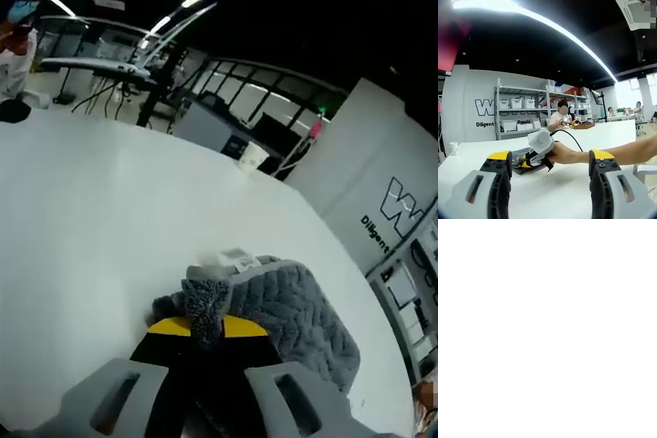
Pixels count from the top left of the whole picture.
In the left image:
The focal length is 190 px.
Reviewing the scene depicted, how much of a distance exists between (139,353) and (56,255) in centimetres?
11.2

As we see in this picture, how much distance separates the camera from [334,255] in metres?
0.537

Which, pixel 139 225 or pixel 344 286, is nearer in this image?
pixel 139 225

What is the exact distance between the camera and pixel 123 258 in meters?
0.149

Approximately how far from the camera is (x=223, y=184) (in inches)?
15.55

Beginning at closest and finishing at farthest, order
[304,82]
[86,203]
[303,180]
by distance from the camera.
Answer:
1. [86,203]
2. [303,180]
3. [304,82]

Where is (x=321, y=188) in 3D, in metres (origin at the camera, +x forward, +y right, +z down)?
(2.194, 1.308, -0.396)

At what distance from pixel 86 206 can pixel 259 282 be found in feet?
0.579

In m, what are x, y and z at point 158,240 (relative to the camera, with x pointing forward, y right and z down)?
(0.189, -0.061, 0.022)

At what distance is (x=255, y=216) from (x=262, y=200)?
0.109 metres

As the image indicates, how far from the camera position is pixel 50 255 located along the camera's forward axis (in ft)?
0.348

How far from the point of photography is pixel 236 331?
0.261 feet

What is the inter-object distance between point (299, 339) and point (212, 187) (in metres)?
0.289

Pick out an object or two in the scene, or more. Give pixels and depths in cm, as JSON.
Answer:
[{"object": "grey towel", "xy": [291, 310], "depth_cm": 13.4}]

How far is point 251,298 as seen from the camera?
12.7 cm

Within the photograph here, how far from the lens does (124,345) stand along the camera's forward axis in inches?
3.86

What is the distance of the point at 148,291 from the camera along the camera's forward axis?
0.141 meters

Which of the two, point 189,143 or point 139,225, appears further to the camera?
point 189,143
